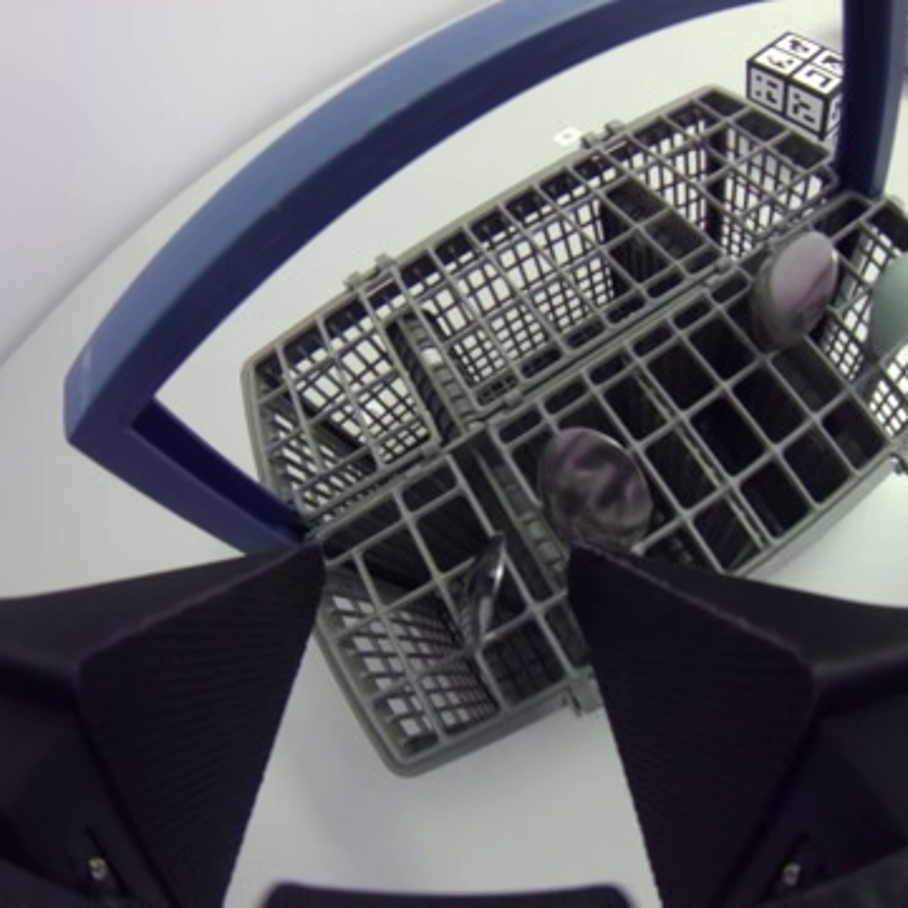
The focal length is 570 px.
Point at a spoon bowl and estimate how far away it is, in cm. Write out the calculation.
Pixel: (593, 480)
Endpoints: (538, 489), (649, 489)
Apparent span = 649 - 538 = 111 px
Real span ≈ 2.6 cm
Distance = focal length * real span / apparent span = 570 * 2.6 / 111 = 13.4 cm
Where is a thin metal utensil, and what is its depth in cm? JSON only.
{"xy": [488, 599], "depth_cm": 13.3}
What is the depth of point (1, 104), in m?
0.35
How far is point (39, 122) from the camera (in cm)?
38.7
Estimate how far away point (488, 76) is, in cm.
6.8
